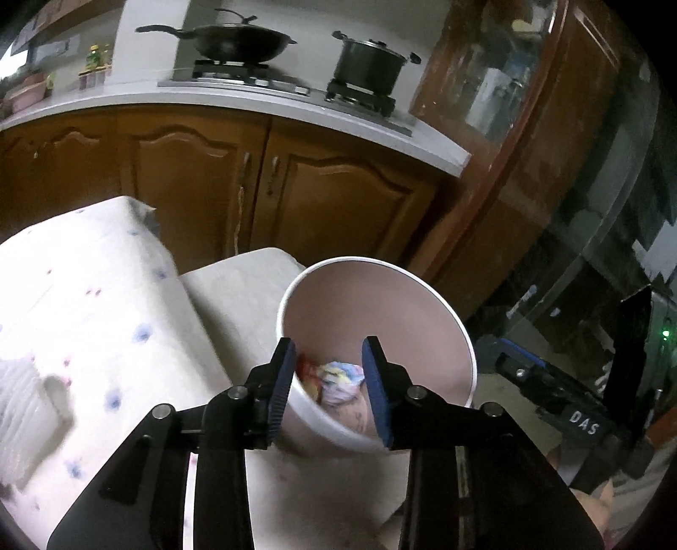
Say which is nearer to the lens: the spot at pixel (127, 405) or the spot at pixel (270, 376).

The spot at pixel (270, 376).

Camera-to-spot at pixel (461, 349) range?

9.7 inches.

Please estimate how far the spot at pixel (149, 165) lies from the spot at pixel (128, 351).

24.8 inches.

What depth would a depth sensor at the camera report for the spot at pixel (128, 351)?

6.3 inches.

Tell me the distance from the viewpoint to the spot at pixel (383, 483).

12.0 inches.

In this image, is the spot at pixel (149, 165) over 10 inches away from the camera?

Yes.

